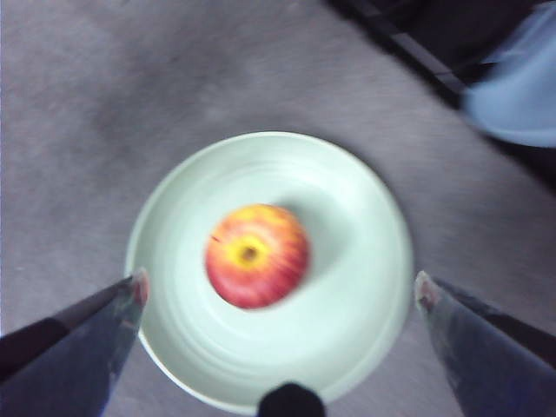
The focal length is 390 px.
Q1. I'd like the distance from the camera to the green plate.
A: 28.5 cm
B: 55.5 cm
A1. A

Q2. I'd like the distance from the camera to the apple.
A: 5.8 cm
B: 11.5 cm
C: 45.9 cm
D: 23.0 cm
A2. D

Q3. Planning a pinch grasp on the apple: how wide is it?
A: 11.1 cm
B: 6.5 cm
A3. B

